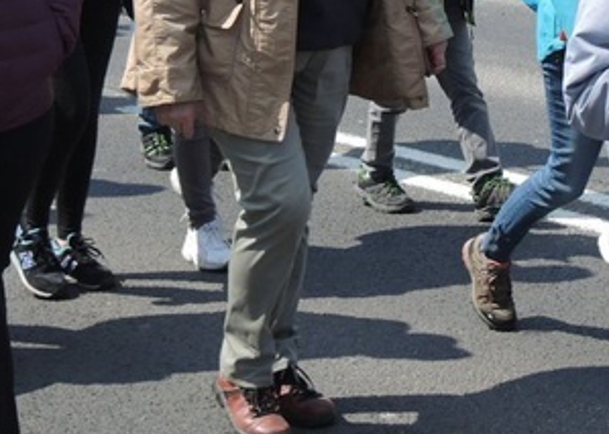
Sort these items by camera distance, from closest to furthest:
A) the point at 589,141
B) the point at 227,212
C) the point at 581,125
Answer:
the point at 581,125, the point at 589,141, the point at 227,212

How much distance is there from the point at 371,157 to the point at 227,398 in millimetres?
2581

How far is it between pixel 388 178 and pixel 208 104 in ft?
9.28

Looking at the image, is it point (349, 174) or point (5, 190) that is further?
point (349, 174)

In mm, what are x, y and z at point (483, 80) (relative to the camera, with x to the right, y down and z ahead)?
(900, -688, 10301)

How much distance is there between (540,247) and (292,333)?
2.00 m

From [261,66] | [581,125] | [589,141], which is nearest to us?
[581,125]

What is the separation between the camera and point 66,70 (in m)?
6.33

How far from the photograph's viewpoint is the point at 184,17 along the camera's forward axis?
4.94m

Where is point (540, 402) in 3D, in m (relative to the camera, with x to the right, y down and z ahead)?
(0.64, 0.50, 5.64)

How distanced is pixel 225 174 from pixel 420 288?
1866 millimetres

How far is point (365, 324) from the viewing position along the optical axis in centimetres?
636

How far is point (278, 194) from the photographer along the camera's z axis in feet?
16.5

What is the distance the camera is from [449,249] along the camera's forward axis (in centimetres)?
724

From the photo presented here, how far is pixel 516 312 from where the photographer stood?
6.40 metres

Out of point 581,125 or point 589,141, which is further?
point 589,141

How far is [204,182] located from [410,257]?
2.58 feet

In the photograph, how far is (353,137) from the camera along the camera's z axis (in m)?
9.12

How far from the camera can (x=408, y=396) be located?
18.6 feet

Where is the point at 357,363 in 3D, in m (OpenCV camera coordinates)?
(0.15, 0.43, 5.97)

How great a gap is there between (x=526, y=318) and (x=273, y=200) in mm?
1597

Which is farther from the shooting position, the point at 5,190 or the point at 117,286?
the point at 117,286

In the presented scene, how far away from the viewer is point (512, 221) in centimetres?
620
